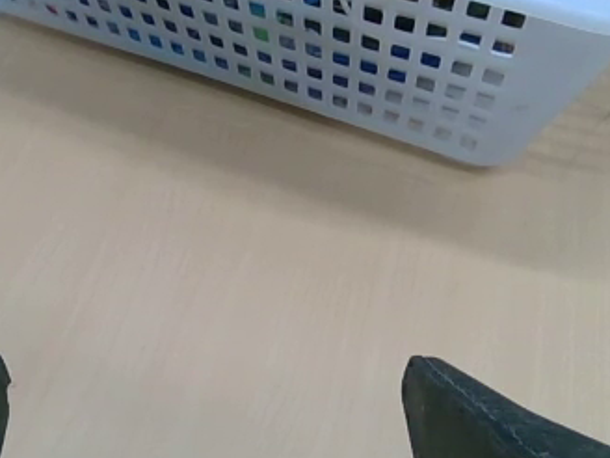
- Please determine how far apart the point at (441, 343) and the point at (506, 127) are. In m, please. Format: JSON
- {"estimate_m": 0.079}
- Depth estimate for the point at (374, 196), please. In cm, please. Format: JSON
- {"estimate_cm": 29.1}
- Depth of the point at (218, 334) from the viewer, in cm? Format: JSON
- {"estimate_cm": 24.9}
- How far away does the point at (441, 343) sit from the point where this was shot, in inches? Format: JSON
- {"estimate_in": 10.0}
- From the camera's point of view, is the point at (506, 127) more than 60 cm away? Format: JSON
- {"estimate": false}
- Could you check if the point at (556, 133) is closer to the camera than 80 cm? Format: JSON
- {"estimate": true}
